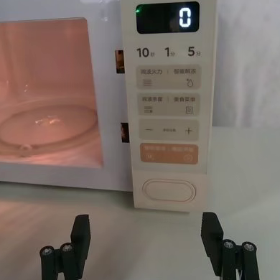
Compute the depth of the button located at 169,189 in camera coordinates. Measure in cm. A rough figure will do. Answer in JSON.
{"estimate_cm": 31}
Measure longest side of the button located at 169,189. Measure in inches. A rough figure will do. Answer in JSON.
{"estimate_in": 2}
